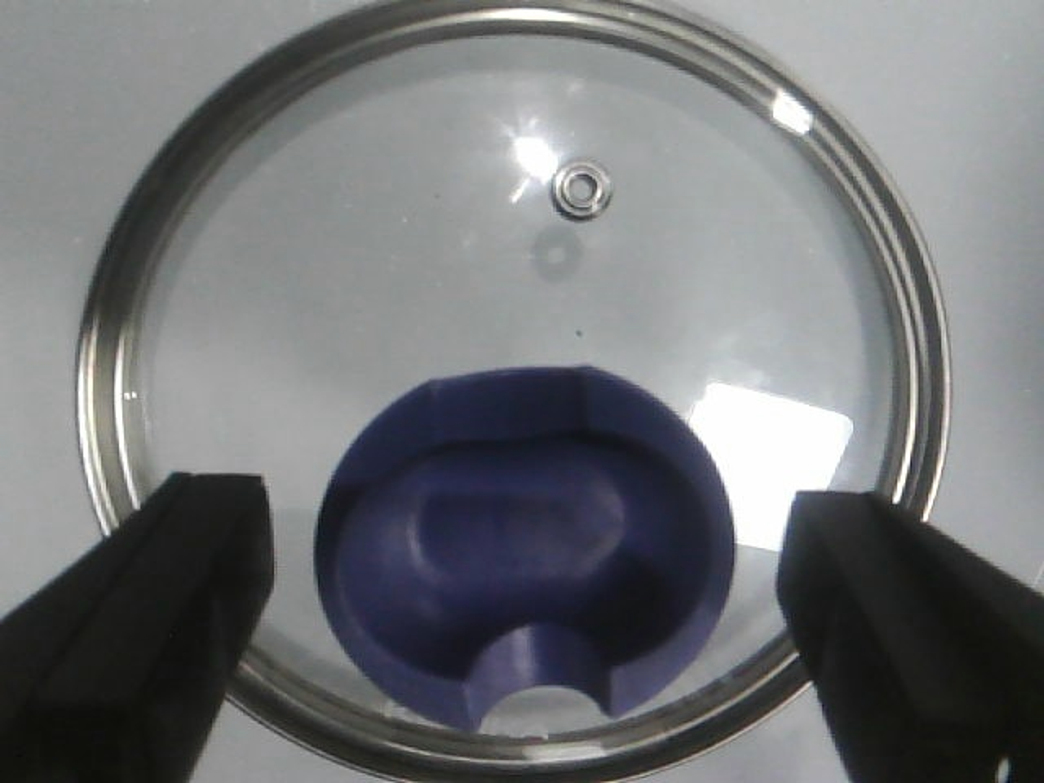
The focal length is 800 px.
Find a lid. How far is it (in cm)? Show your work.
Position in the image: (441, 188)
Edges: (79, 389), (945, 389)
Size in the image = 945 - 79 = 866 px
Physical size ≈ 18.0 cm
Distance = focal length * physical size / size in the image = 800 * 18.0 / 866 = 16.6 cm
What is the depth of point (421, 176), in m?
0.160
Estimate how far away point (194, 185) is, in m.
0.155
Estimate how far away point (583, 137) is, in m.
0.159
